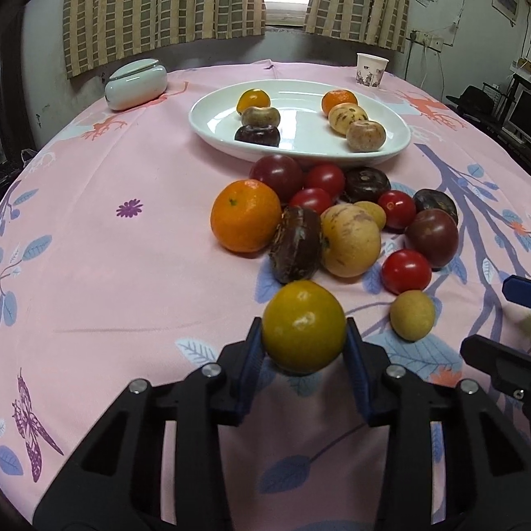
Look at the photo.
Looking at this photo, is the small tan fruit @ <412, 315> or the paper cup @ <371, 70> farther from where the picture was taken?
The paper cup.
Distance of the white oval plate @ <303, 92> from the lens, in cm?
Approximately 32.3 centimetres.
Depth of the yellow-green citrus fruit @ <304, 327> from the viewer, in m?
Approximately 0.093 metres.
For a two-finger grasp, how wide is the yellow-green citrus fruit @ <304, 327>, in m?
Approximately 0.037 metres.
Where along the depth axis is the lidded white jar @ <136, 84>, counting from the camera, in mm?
Approximately 303 millimetres.
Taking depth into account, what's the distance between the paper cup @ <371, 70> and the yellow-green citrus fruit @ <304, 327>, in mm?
Approximately 563 millimetres.
